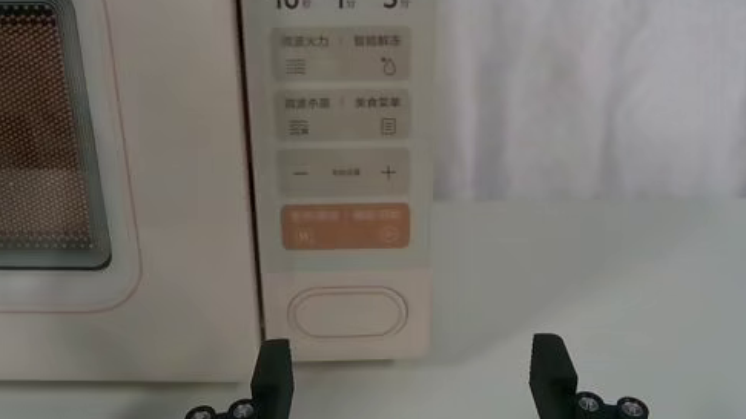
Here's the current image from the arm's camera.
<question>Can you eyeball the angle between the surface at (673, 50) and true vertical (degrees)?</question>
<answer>1°</answer>
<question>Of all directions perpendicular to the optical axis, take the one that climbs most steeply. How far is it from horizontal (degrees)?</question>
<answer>65°</answer>
